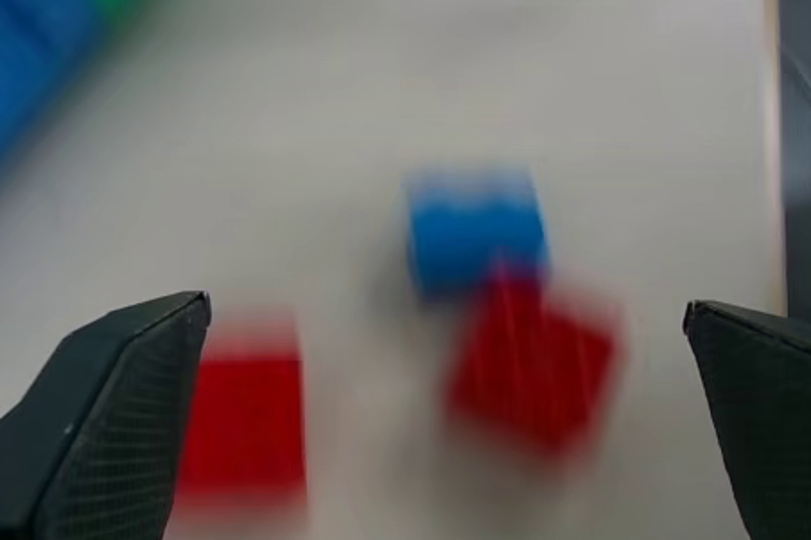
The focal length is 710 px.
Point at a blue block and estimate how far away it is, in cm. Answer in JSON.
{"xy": [474, 228], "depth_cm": 17.5}
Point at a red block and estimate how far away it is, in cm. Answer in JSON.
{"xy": [531, 361], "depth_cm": 15.1}
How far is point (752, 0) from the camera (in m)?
0.243
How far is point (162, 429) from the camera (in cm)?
8.3
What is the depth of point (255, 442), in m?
0.140
